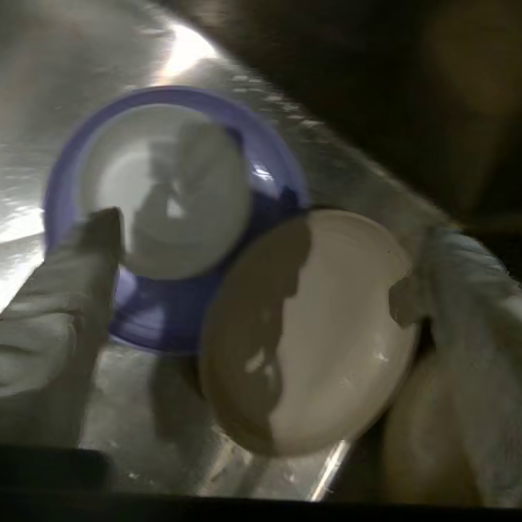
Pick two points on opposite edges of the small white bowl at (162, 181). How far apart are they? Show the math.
Real span ≈ 12.1 cm
Edge pixels: (111, 120), (225, 255)
Apparent span = sqrt((225 - 111)^2 + (255 - 120)^2) = 177 px
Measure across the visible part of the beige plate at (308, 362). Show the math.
Real span ≈ 17.8 cm
Edge pixels: (295, 219), (317, 449)
Apparent span = sqrt((317 - 295)^2 + (449 - 219)^2) = 231 px
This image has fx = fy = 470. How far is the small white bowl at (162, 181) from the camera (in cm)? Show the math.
Depth = focal length * real span / apparent span = 470 * 12.1 / 177 = 32.1 cm
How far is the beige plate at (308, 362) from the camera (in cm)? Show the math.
Depth = focal length * real span / apparent span = 470 * 17.8 / 231 = 36.2 cm
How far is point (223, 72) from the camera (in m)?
0.358
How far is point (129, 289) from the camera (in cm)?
34.4
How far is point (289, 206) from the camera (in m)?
0.360
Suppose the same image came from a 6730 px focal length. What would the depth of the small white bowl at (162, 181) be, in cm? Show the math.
Depth = focal length * real span / apparent span = 6730 * 12.1 / 177 = 460.1 cm
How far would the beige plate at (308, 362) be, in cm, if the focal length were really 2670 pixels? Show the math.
Depth = focal length * real span / apparent span = 2670 * 17.8 / 231 = 205.7 cm
